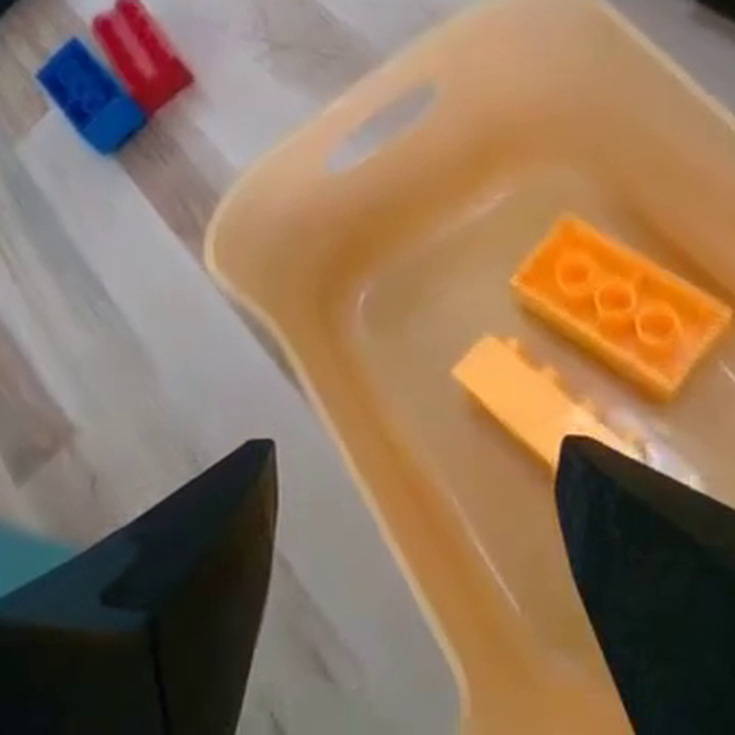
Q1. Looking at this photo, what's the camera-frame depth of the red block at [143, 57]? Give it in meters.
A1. 0.356 m

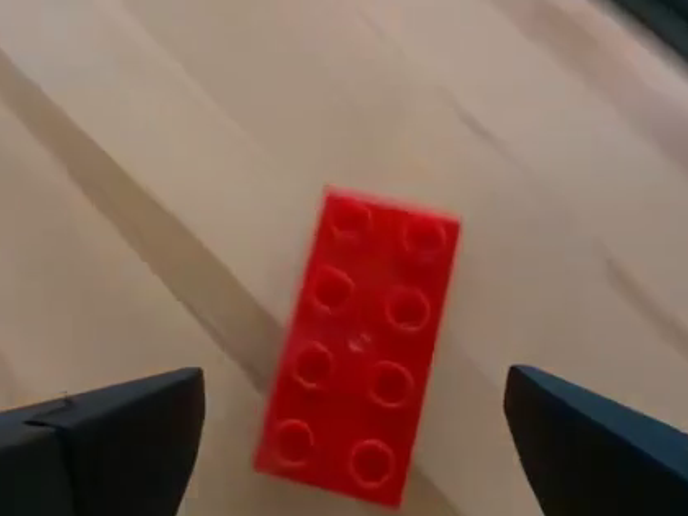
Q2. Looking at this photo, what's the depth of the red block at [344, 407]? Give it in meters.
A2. 0.110 m

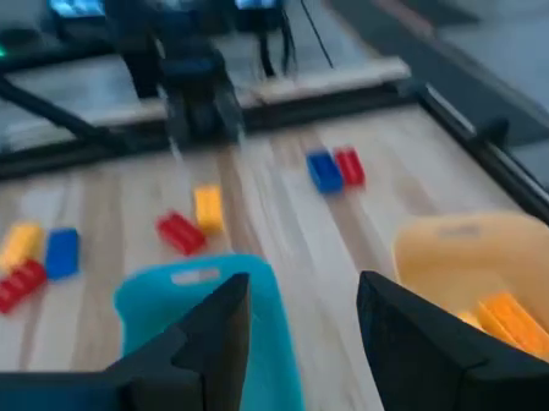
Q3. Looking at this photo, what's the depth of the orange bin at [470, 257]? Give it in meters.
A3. 0.400 m

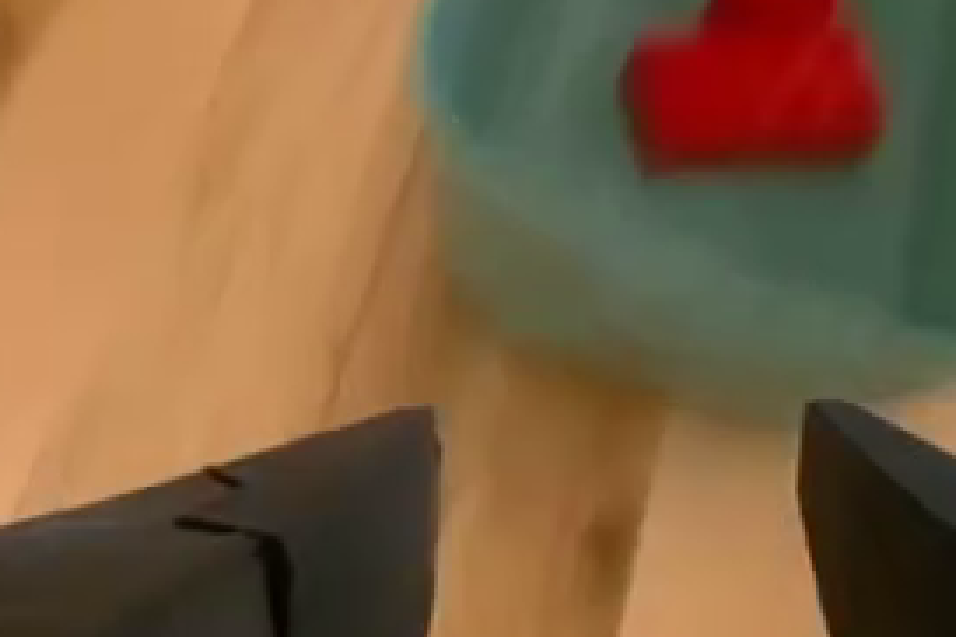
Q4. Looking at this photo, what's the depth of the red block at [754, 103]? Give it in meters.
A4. 0.291 m

